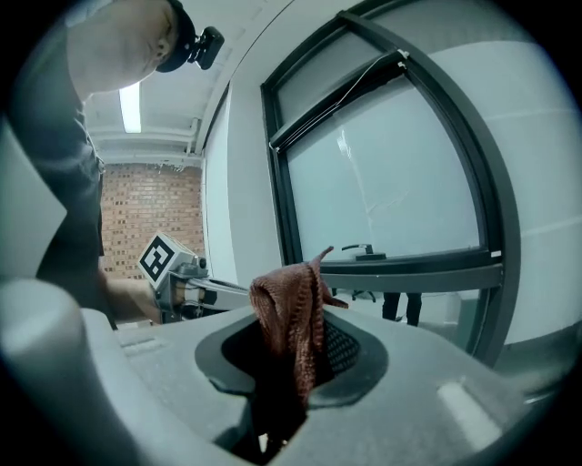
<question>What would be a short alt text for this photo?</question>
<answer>Gripper-camera view of a cloth in an indoor room</answer>
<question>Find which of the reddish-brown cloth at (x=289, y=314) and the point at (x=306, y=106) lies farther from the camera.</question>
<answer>point at (x=306, y=106)</answer>
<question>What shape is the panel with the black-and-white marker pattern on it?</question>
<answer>The panel looks roughly square.</answer>
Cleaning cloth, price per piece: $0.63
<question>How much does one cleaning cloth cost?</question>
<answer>One cleaning cloth costs $0.63.</answer>
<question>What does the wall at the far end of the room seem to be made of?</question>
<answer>Tan or reddish bricks</answer>
